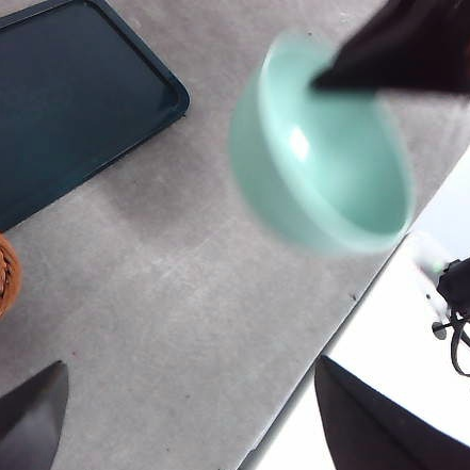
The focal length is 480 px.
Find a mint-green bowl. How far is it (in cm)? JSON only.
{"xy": [321, 171], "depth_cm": 35.1}
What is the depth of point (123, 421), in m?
0.346
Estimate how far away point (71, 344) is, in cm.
35.2
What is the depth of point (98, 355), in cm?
35.7
